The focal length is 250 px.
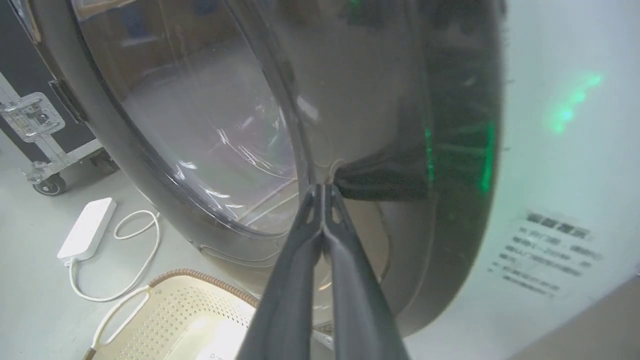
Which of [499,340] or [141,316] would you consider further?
[141,316]

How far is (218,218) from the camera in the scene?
0.326 m

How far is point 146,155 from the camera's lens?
1.114 feet

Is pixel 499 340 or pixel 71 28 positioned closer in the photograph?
pixel 499 340

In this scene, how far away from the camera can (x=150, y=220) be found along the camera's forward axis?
0.788 metres

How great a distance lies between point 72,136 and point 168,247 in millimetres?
573

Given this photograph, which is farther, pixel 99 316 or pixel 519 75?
pixel 99 316

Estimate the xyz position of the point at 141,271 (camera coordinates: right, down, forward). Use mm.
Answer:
(-477, 252, 643)

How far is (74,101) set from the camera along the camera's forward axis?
0.311 m

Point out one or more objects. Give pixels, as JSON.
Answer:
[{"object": "door", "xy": [459, 150]}]

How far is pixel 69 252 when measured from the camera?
67.8cm

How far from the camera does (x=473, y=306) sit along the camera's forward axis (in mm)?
141

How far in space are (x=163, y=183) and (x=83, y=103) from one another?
0.144 m

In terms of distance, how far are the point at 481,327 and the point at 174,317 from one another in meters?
0.567

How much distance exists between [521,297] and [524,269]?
2.1cm

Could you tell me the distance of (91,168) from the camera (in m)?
1.065

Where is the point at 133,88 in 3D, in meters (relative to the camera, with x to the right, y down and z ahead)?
(-0.240, -0.117, 0.311)

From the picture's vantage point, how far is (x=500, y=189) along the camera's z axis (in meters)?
0.093
